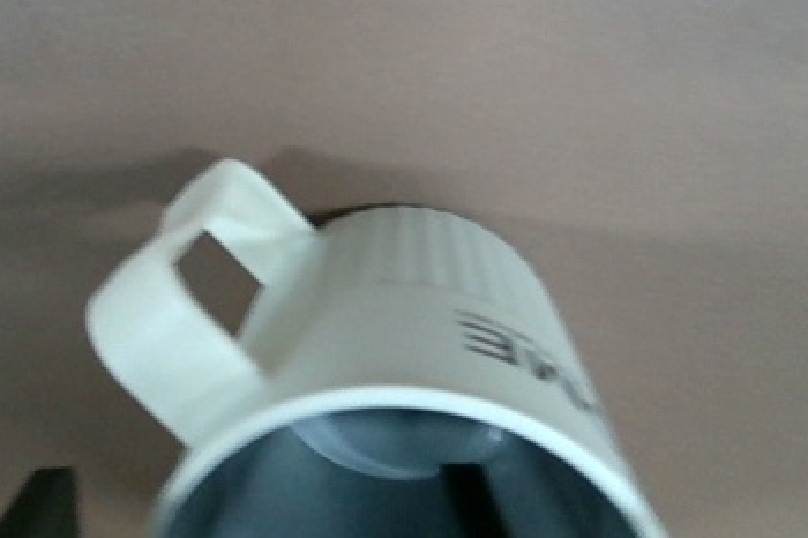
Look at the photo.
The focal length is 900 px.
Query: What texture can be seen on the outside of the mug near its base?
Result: It has a band of ridges or flutes running along its length.
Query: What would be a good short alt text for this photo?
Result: A pale mug with dark lettering and an angular handle, seen close up against a plain brownish surface.
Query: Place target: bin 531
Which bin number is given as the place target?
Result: The place target is bin 531.
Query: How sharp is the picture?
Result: Soft and slightly blurry
Query: offset fingertips→the mug at x=428, y=333, gripper frame, all three axes
Answer in centimeters.
Result: right 2.8, up 3.7 and back 1.7
